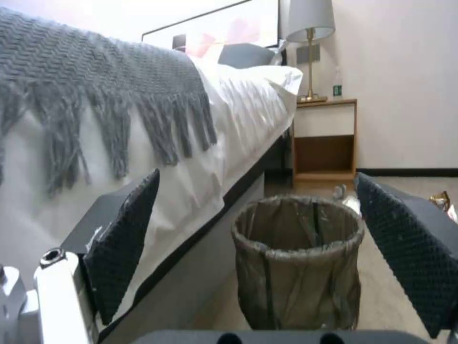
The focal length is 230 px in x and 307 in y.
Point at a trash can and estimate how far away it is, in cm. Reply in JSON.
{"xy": [296, 242], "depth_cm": 56.5}
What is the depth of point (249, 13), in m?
1.746
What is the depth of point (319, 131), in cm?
142.9
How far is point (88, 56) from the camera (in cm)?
29.3
